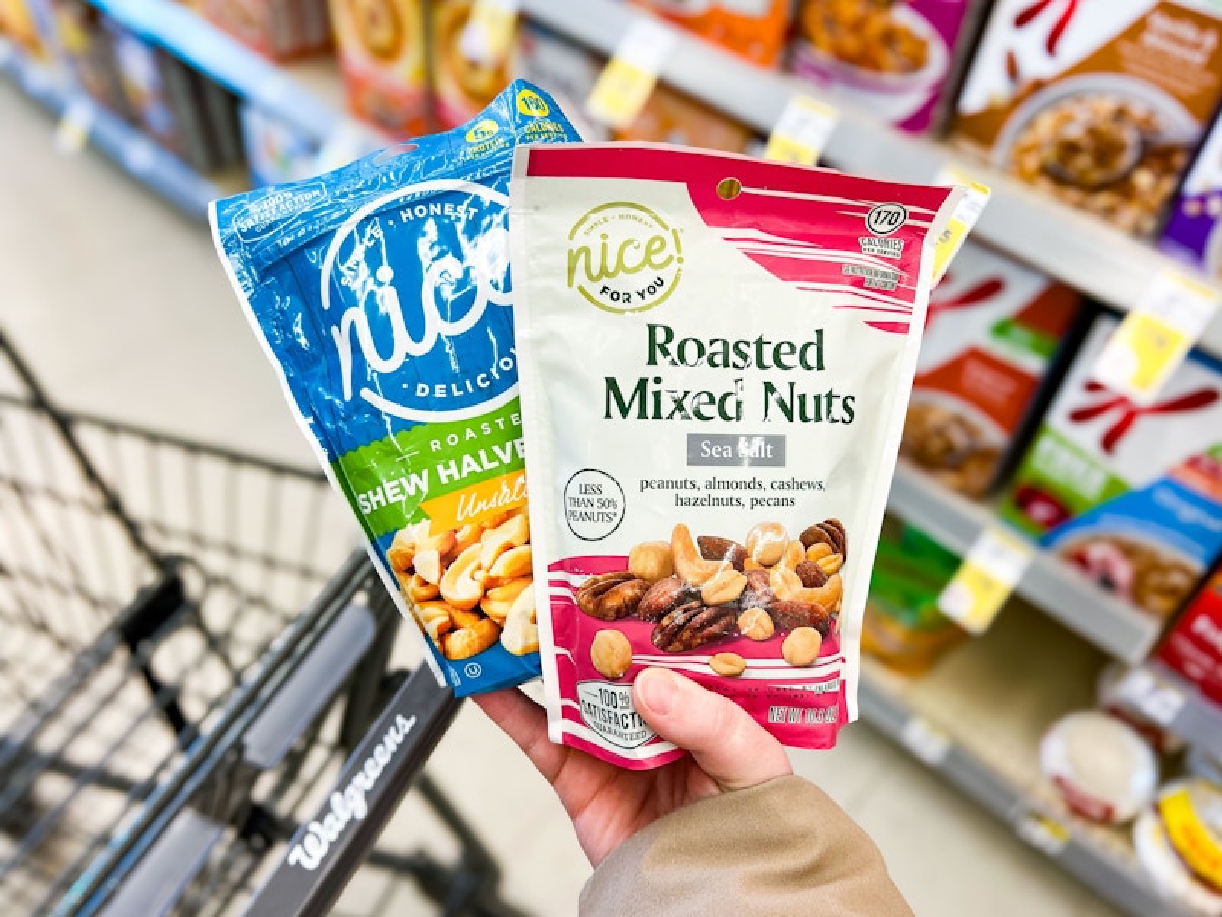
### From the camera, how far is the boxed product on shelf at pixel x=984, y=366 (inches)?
62.4

